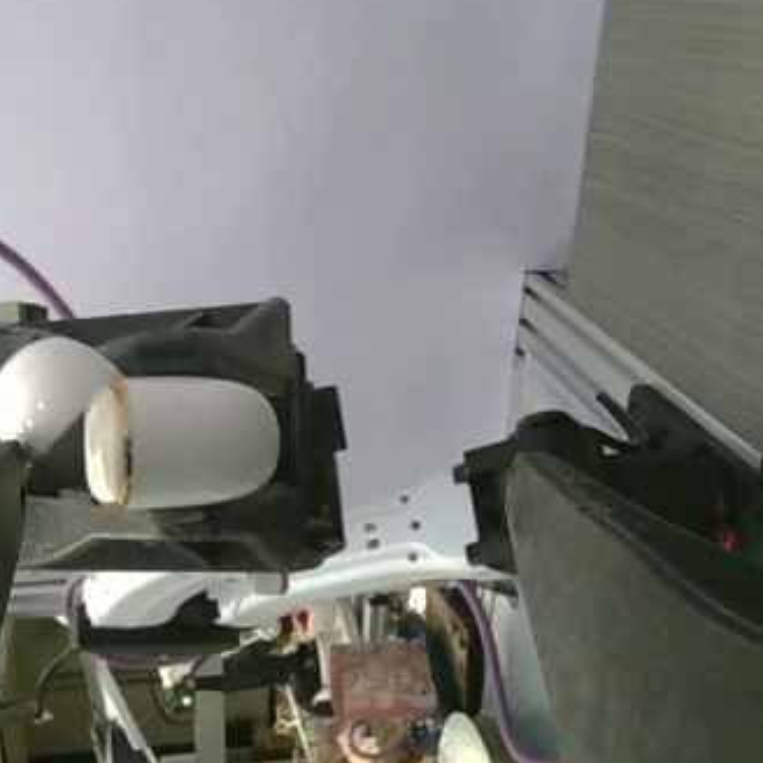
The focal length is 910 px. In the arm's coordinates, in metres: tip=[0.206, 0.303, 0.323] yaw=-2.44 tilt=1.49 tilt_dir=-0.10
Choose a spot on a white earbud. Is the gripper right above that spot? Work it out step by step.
White earbud: pixel (47, 384)
Where the gripper would land: (263, 464)
Gap right in the picture ≈ -0.007 m
Gap up in the picture ≈ 0.012 m
Picture right, in the arm's axes = (cos(yaw), sin(yaw)) = (cos(-2.44), sin(-2.44)) = (-0.764, -0.645)
Picture up, in the arm's axes = (-sin(yaw), cos(yaw)) = (0.645, -0.764)
Move = gap right × picture right + gap up × picture up = -0.007 × (-0.764, -0.645) + 0.012 × (0.645, -0.764) = (0.013, -0.005) m
Goal = tip + move = (0.206, 0.303) + (0.013, -0.005) = (0.219, 0.298) m
Distance to move = √(0.013² + (-0.005)²) = 0.014 m
Lined up (within 0.02 m)? 0.014 < 0.02, so yes
